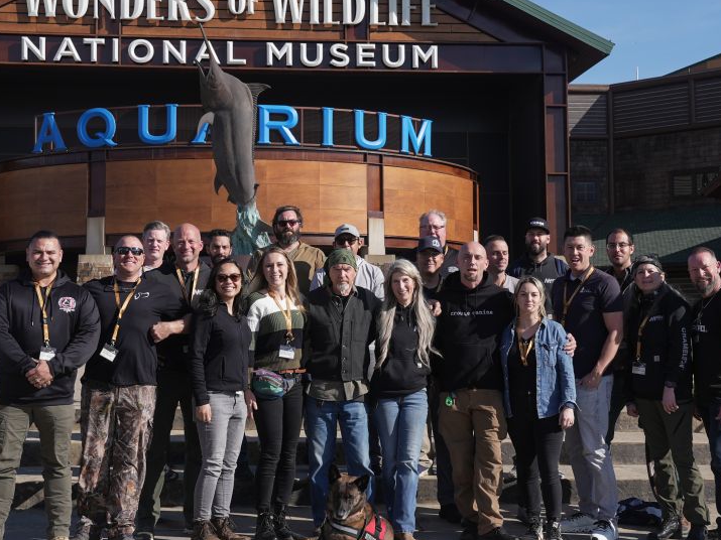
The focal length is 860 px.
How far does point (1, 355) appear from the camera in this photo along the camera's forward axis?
538cm

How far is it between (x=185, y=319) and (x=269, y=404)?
875mm

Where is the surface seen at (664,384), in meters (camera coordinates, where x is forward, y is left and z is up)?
(6.39, -2.19, -0.83)

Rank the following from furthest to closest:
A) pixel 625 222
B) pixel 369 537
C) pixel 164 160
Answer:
pixel 625 222, pixel 164 160, pixel 369 537

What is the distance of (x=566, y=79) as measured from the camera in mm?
22418

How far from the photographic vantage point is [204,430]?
584 centimetres

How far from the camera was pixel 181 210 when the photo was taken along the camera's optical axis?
19.2 metres

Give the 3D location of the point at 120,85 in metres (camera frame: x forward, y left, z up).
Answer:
(22.91, 6.48, 5.01)

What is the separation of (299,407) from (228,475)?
2.23 ft

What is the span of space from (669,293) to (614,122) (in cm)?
2560

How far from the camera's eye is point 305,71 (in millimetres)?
21647

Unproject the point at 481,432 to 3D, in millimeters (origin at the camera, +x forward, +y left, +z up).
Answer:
(6198, -856, -1157)

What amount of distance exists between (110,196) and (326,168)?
5003 mm

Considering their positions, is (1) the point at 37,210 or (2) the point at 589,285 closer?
(2) the point at 589,285

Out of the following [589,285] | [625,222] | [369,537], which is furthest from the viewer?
[625,222]

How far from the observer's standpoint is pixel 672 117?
3000 centimetres

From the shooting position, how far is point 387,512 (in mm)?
6593

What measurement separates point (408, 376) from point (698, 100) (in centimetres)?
2687

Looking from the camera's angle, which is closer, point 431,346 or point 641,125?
point 431,346

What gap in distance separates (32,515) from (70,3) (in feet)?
55.7

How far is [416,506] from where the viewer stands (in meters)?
7.16

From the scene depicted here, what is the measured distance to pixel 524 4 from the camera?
2158 centimetres

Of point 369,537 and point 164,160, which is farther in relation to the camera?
point 164,160
